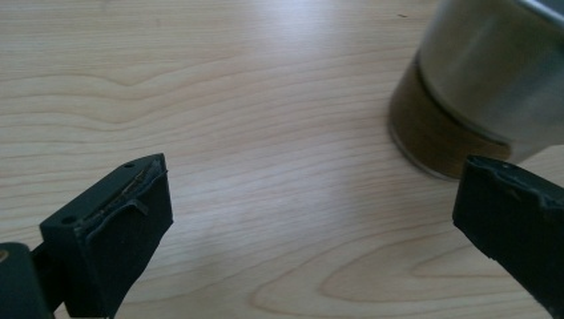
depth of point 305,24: 18.9cm
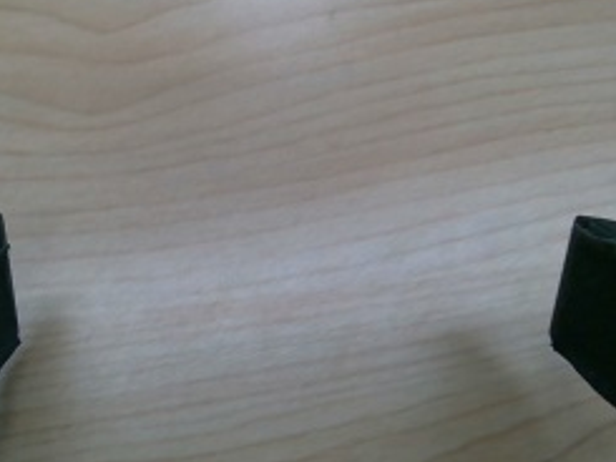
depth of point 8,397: 9.3cm
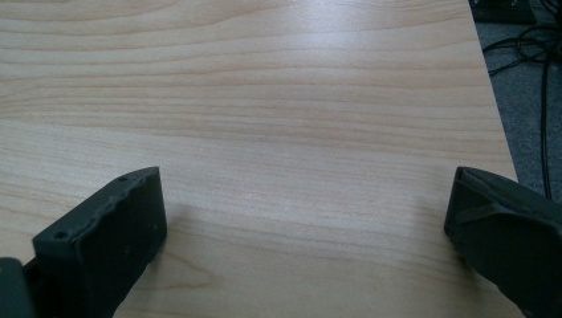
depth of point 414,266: 11.4cm
